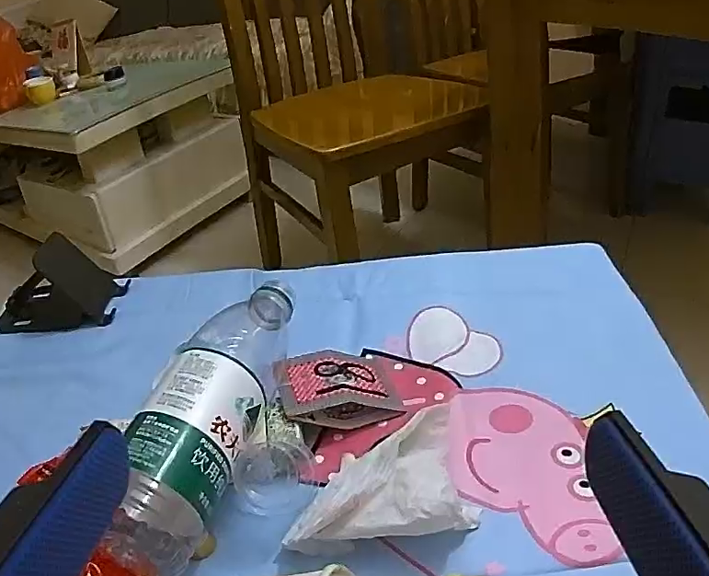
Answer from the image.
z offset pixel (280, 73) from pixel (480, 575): 93.8 centimetres
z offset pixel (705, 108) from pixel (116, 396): 83.8 centimetres
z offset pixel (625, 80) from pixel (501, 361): 91.1 centimetres
